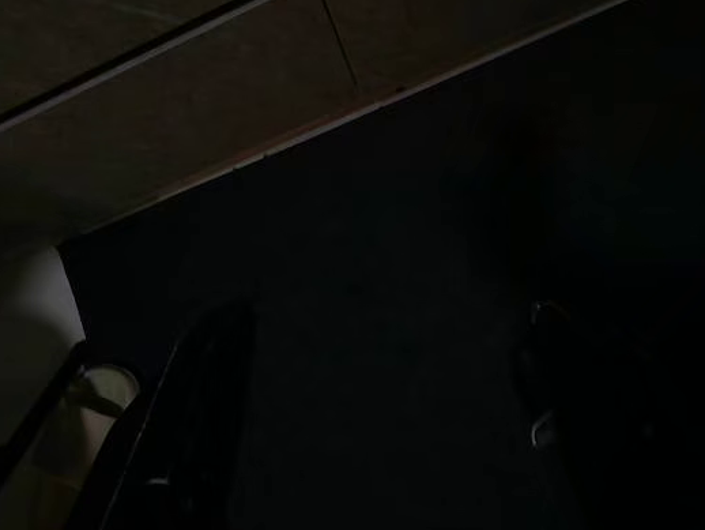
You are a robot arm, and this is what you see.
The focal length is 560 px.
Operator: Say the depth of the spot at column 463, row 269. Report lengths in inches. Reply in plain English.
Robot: Roughly 26.5 inches from the viewpoint.
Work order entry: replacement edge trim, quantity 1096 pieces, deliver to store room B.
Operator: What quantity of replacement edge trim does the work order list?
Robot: The work order lists 1096 pieces of replacement edge trim.
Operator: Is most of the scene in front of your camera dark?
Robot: Yes, most of the scene is very dark.
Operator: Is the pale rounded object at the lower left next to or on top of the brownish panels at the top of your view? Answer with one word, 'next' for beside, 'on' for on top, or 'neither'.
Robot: Neither
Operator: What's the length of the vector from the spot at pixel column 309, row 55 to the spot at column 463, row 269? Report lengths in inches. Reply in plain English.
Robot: I get 12.9 inches.
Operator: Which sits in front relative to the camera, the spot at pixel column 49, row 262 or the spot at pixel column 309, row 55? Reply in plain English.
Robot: Looks like the spot at pixel column 309, row 55.
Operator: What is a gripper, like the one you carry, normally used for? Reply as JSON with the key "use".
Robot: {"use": "grasping and holding objects"}
